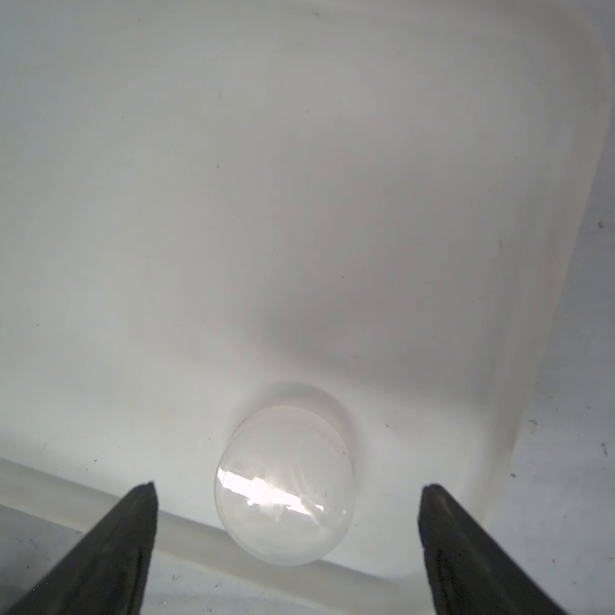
**Horizontally speaking, is the white tray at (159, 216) right of the tool tip?
A) No B) Yes**
A

**Along the gripper's forward direction, how far do the fingertips have left to the white tray?
A) 0.158 m B) 0.322 m C) 0.038 m D) 0.078 m**
D

**wrist view, fingers at the white tray, up or down?
A) down B) up**
B

